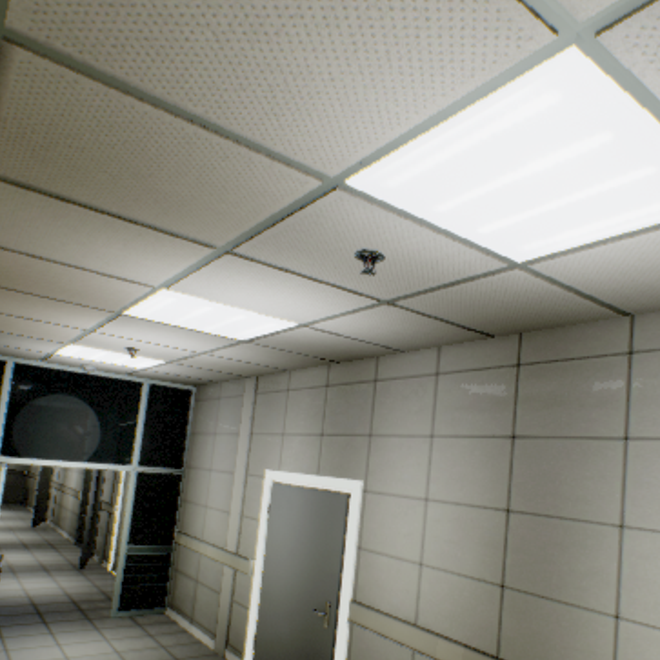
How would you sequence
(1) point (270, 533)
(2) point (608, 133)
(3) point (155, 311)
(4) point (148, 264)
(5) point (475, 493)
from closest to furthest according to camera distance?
(2) point (608, 133), (4) point (148, 264), (5) point (475, 493), (3) point (155, 311), (1) point (270, 533)

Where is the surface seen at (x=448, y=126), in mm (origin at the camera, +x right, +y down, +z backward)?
(350, -570, -1736)

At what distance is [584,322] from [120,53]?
274 cm

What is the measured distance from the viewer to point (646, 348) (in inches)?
119

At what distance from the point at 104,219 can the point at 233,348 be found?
2.80 meters

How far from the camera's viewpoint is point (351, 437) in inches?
208

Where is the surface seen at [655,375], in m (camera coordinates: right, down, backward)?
(1.77, 0.25, -2.95)

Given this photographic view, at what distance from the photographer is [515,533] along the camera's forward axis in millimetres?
3474

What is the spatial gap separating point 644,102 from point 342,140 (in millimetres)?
863

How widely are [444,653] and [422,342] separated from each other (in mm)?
2244

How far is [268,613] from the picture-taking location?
5.85 m

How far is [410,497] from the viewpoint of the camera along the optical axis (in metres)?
4.42

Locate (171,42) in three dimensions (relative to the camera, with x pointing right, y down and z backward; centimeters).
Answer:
(-37, -68, -161)

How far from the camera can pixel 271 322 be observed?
438cm

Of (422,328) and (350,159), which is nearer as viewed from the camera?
(350,159)

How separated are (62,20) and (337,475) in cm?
434

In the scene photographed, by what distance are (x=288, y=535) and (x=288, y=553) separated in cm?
18

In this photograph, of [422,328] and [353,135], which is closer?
[353,135]

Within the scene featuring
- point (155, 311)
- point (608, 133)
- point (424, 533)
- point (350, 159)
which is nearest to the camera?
point (608, 133)

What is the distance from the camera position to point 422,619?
3988mm

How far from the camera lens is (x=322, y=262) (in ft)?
9.81

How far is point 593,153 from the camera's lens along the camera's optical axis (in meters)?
1.74

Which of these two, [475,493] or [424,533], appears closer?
[475,493]
